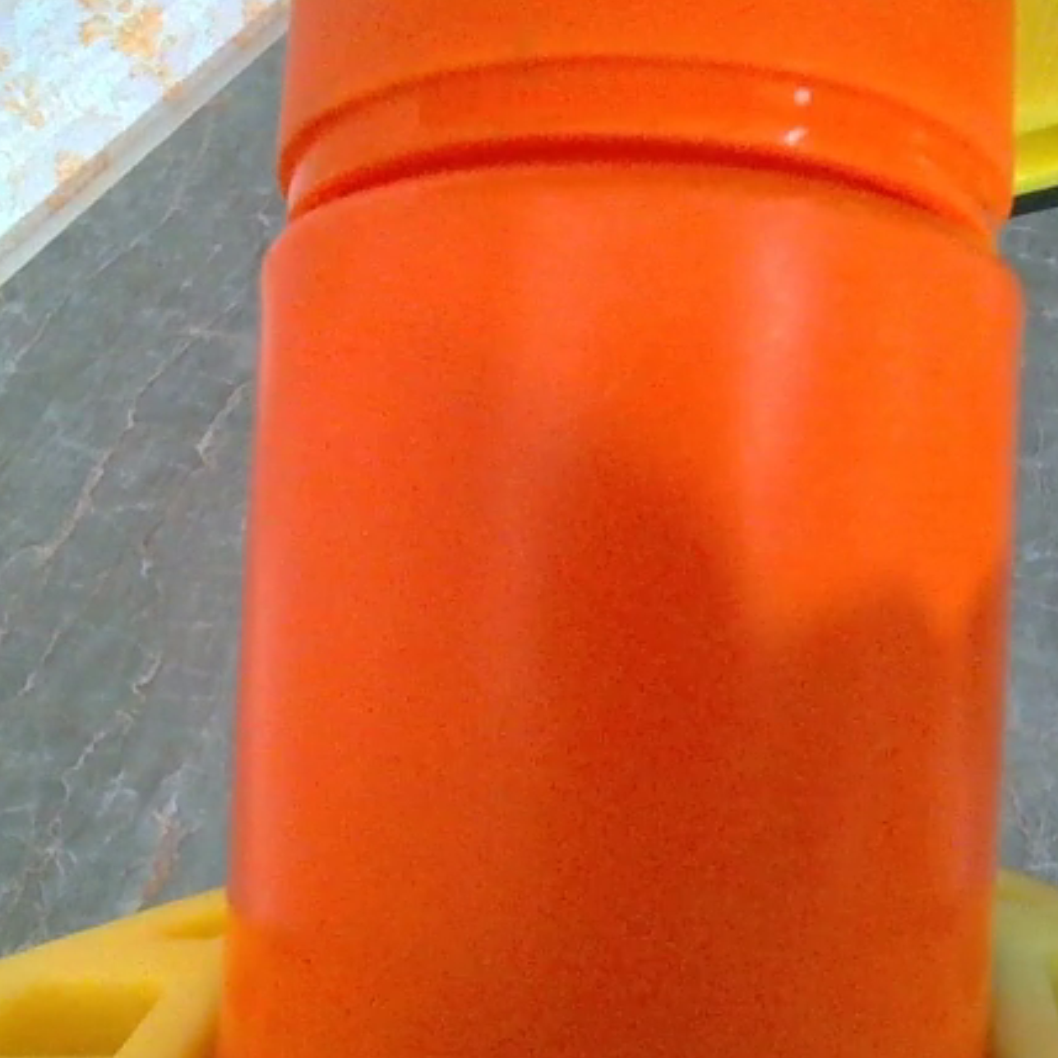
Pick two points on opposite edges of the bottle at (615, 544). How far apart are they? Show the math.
Physical span ≈ 4.8 cm
Opposite edges: (251, 529), (1007, 562)
Span in the image = sqrt((1007 - 251)^2 + (562 - 529)^2) = 757 px
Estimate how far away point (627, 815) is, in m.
0.052
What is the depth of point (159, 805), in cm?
30.0
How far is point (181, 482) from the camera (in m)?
0.364
